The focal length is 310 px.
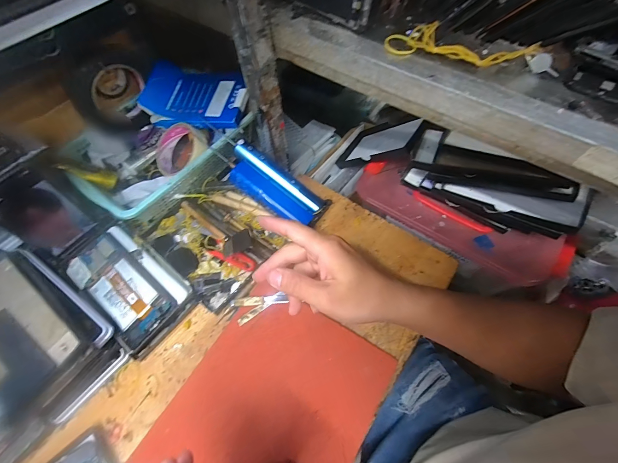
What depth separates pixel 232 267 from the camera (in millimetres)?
432

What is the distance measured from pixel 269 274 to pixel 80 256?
0.296 m

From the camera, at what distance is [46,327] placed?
32.9 centimetres

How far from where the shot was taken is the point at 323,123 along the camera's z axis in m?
0.671

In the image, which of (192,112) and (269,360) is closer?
(269,360)

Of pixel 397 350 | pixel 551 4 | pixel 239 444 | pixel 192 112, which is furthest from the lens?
pixel 192 112

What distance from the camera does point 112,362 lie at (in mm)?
375

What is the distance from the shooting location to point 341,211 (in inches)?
18.65

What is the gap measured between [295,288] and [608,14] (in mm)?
318

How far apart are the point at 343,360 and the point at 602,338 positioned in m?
0.251

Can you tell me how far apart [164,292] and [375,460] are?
38.4cm

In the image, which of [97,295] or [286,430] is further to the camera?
[97,295]

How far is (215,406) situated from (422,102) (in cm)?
39.1

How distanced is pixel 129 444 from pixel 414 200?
0.506m

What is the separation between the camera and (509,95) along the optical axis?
251mm

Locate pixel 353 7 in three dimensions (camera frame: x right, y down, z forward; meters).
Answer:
(0.042, -0.211, 0.288)

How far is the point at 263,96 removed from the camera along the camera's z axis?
0.371 meters

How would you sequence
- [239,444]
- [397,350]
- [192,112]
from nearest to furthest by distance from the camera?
[239,444] < [397,350] < [192,112]

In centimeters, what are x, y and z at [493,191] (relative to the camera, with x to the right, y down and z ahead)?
(27.4, -5.9, 45.3)

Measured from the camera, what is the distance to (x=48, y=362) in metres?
0.318

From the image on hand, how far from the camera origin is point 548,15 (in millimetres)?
246

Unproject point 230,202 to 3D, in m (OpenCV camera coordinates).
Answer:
(-0.118, -0.043, 0.462)

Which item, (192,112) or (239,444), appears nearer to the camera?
(239,444)
